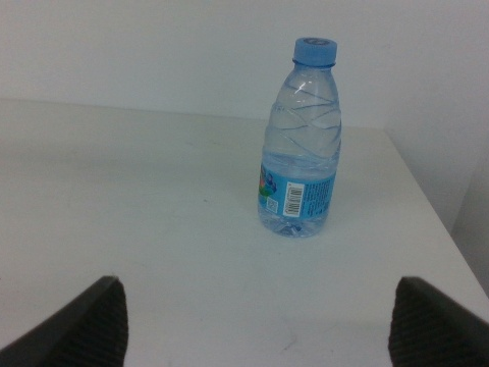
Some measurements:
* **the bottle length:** 16.8 cm.
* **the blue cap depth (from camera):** 34.8 cm.
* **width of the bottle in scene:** 6.2 cm.
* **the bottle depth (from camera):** 36.7 cm.
